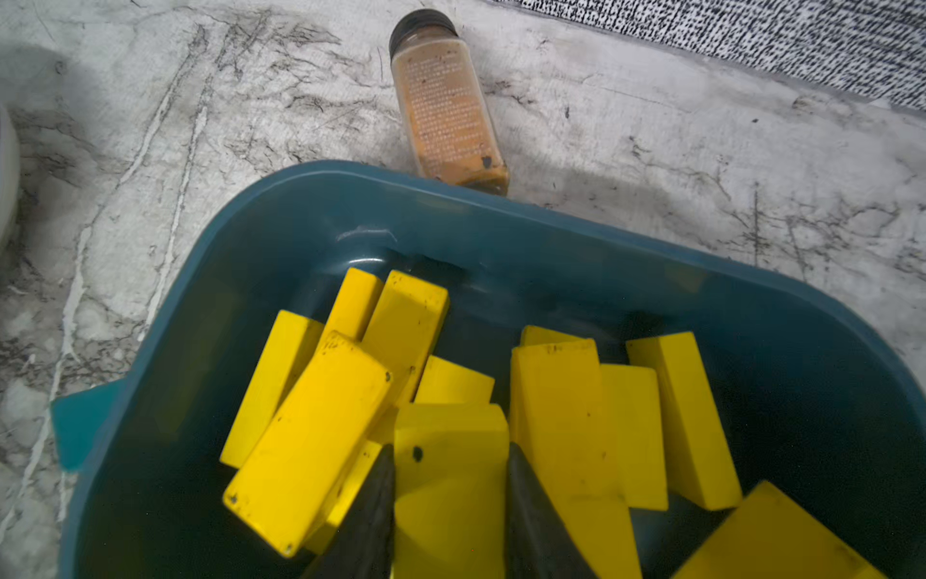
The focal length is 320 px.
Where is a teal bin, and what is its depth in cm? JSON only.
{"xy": [818, 396], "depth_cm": 11.9}
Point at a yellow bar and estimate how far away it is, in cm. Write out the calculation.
Location: (281, 493)
Opposite edges: (273, 418), (349, 468)
Size in pixels = √((349 - 273)² + (468 - 418)²) = 91 px
Actual size ≈ 3.0 cm
Distance = focal length · actual size / size in pixels = 320 · 3.0 / 91 = 10.5 cm
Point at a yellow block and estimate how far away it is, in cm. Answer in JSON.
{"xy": [702, 479], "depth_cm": 12.4}
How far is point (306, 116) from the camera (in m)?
0.214
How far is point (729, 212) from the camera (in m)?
0.185
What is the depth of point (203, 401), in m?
0.126
